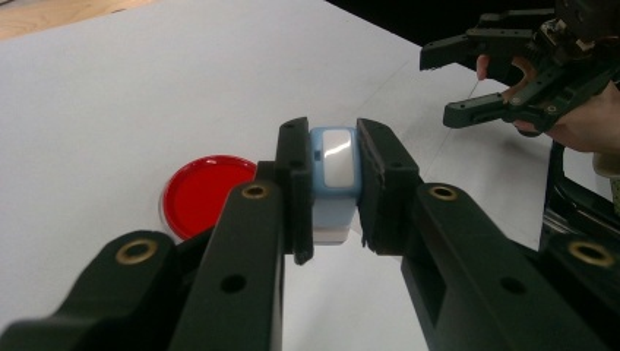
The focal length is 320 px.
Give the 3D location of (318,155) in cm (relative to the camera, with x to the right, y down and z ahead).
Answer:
(0.3, -0.7, 10.6)

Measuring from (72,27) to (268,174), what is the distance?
1.190 feet

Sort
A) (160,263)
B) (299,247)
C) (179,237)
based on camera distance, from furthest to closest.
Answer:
(179,237) > (299,247) > (160,263)

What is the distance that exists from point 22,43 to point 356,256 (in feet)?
1.175

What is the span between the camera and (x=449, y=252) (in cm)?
6.1

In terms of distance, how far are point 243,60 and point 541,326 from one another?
0.357m

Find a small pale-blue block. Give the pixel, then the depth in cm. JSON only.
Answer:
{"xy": [334, 171], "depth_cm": 10.3}

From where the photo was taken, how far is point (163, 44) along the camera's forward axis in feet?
1.114

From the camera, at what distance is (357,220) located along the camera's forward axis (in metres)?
0.244

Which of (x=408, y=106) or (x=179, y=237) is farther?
(x=408, y=106)

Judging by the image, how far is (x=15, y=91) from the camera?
0.844 feet

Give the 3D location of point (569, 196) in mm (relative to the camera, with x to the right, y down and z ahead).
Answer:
(596, 48, 723)

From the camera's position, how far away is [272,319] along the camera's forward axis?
0.048m

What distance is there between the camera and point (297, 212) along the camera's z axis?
0.287 feet

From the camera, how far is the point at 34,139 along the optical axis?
0.232m

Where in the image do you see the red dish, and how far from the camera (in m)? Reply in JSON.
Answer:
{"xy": [206, 192], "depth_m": 0.219}

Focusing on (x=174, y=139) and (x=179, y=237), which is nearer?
(x=179, y=237)

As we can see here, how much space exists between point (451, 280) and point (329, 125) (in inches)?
10.24

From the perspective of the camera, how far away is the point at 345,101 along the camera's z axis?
1.118 ft

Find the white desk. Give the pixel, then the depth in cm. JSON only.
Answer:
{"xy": [110, 94], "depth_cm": 27.7}
